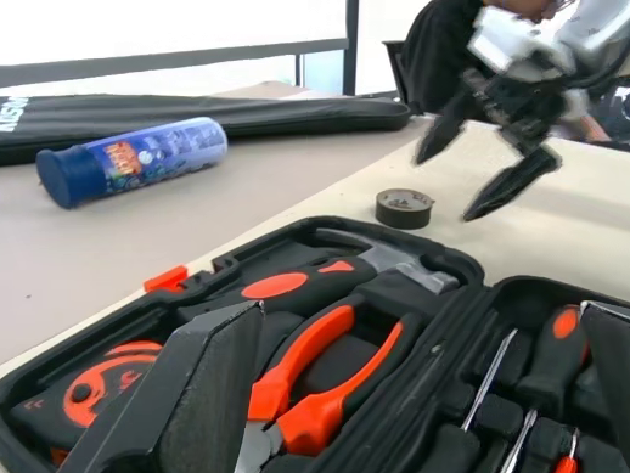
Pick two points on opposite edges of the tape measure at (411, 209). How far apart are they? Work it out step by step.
Real size ≈ 4.8 cm
Edges: (376, 209), (431, 209)
Size in the image = 431 - 376 = 55 px
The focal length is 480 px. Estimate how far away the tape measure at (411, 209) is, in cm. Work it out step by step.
Depth = focal length × real size / size in the image = 480 × 4.8 / 55 = 41.9 cm
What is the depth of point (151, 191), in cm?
45.4
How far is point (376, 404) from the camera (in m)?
0.199
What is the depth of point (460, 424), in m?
0.205
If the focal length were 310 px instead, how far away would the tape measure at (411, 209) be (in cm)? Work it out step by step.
Depth = focal length × real size / size in the image = 310 × 4.8 / 55 = 27.1 cm
